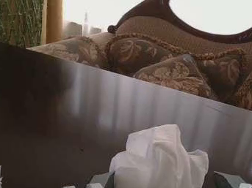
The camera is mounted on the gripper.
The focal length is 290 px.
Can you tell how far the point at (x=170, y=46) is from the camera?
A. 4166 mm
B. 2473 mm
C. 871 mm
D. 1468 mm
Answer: D.
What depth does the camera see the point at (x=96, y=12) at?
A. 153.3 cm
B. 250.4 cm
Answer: B.
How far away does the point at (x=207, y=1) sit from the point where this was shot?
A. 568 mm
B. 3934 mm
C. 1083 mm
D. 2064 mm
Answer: D.
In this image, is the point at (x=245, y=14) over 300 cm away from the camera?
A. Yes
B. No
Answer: B.
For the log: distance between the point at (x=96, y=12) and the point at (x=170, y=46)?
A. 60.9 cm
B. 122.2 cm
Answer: B.
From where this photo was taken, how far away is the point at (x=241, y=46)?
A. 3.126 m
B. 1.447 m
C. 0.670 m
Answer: B.
